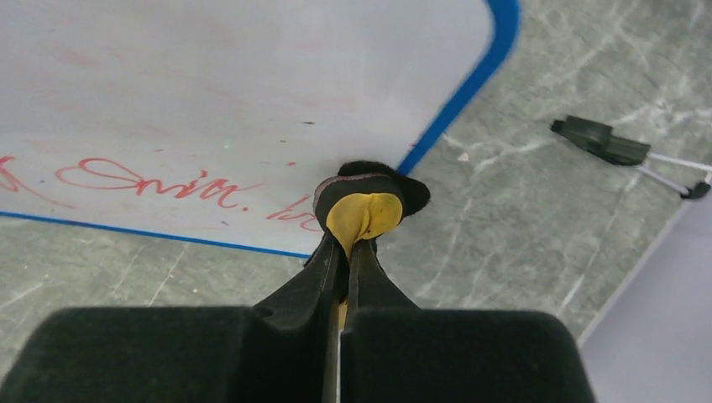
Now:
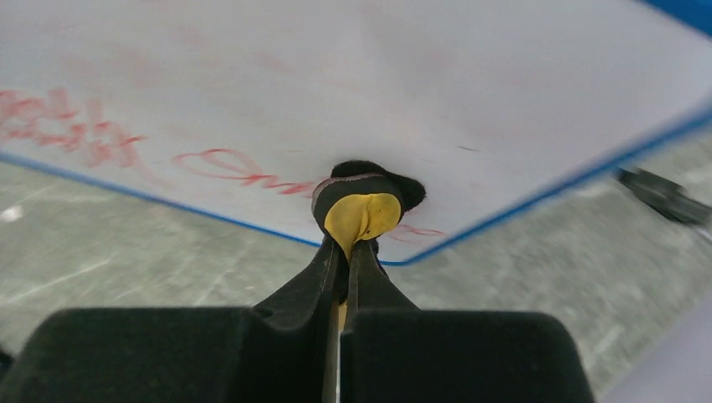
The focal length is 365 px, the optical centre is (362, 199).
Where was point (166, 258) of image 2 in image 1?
[103, 272]
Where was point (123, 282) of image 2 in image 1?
[61, 303]
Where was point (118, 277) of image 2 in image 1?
[56, 299]
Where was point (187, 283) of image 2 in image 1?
[129, 294]
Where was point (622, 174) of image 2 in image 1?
[553, 123]
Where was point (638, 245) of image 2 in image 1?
[585, 193]
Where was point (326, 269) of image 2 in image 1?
on the gripper
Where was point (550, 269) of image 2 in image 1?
[500, 229]
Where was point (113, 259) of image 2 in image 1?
[47, 282]
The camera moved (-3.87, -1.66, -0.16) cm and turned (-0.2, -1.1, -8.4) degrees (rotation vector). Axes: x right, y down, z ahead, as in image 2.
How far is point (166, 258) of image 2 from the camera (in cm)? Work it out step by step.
In image 1: (103, 272)
Lens distortion: small
With the camera's turn undone = (103, 272) rotated by (0.2, 1.1, 8.4) degrees = (106, 232)
Disparity in x = 106 - 166 = -60 px
Pixels from centre = 106 - 362 = -256 px
Depth = (focal length * move right - pixels from centre * move ahead) / disparity = (365 * (-3.87) - (-256) * (-0.16)) / (-60) = (-1412.55 - 40.96) / (-60) = -1453.51 / (-60) = 24.2 cm
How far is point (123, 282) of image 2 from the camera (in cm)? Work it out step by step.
In image 1: (61, 303)
Lens distortion: small
With the camera's turn undone = (61, 303) rotated by (0.2, 1.1, 8.4) degrees = (61, 256)
Disparity in x = 61 - 123 = -62 px
Pixels from centre = 61 - 362 = -301 px
Depth = (focal length * move right - pixels from centre * move ahead) / disparity = (365 * (-3.87) - (-301) * (-0.16)) / (-62) = (-1412.55 - 48.16) / (-62) = -1460.71 / (-62) = 23.6 cm
